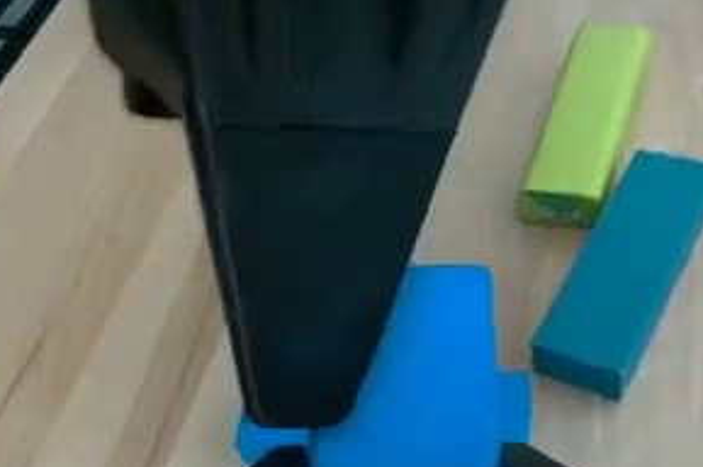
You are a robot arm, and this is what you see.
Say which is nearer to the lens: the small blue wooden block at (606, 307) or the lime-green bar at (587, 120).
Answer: small blue wooden block
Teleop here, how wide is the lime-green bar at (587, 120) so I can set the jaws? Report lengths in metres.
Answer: 0.024
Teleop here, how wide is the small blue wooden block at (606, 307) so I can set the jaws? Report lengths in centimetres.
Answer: 2.5
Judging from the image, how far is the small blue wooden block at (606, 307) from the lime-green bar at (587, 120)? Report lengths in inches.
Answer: 2.8
